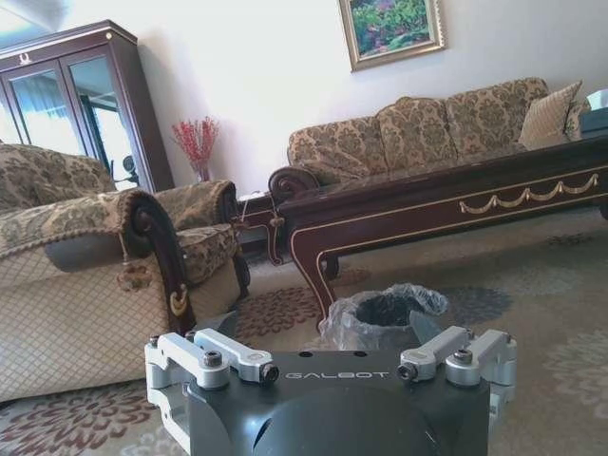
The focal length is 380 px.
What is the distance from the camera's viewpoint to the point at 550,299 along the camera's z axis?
125.1 cm

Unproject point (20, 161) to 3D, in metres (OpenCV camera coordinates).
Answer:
(-1.131, -0.283, 1.464)

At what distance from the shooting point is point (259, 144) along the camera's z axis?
3.241 meters

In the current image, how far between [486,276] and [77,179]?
189.4 cm

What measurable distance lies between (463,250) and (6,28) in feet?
12.576

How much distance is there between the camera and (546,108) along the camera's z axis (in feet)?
8.008

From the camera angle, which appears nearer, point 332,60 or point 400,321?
point 400,321

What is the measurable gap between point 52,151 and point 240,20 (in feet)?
6.842

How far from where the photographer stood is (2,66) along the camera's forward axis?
287.9 centimetres

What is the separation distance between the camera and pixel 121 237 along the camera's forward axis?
1003mm

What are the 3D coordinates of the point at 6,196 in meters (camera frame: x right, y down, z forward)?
(-1.065, -0.129, 1.313)

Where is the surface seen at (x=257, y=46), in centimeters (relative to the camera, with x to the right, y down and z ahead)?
(-40.4, -156.1, 311.2)

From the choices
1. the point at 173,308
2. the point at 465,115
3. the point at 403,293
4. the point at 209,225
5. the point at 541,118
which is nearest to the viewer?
the point at 403,293

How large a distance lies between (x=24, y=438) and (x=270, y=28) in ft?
10.136

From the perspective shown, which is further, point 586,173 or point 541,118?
point 541,118

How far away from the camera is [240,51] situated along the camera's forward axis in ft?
10.262

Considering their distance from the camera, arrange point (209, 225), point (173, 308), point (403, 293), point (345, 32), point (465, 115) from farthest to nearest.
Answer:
point (345, 32)
point (465, 115)
point (209, 225)
point (173, 308)
point (403, 293)

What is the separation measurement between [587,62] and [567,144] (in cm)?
248.1

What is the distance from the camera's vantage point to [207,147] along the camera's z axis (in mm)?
3187

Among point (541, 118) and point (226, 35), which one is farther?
point (226, 35)

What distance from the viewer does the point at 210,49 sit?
3.142 meters

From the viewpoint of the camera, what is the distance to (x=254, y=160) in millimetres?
3264

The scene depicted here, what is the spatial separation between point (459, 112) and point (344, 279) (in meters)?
1.719
